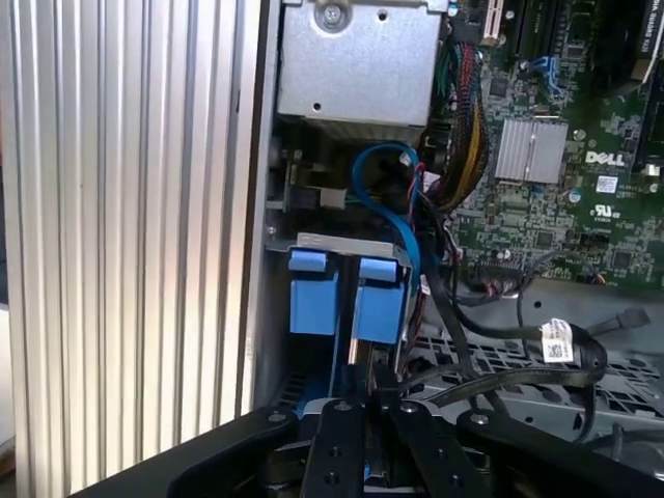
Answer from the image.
<question>How far is the disk at [376, 300] from where the picture was taken?</question>
<answer>approximately 19.0 cm</answer>
<question>Can you tell how far the point at [496, 183] is from the camera?</question>
<answer>approximately 30.2 cm</answer>
<question>For the point at [161, 317] and the point at [224, 34], whose distance to the camera is larger?</question>
<answer>the point at [161, 317]</answer>
<question>How far does the camera sit from the point at [71, 90]?</question>
<answer>approximately 35.1 cm</answer>
<question>What's the camera depth reading for the point at [639, 223]?</question>
<answer>approximately 29.6 cm</answer>
<question>Has the point at [591, 79] got more than 13 cm of space between it and the camera? (yes/no)</question>
<answer>yes</answer>
<question>Compute the depth of the point at [286, 309] in camera coordinates.</question>
<answer>approximately 25.6 cm</answer>
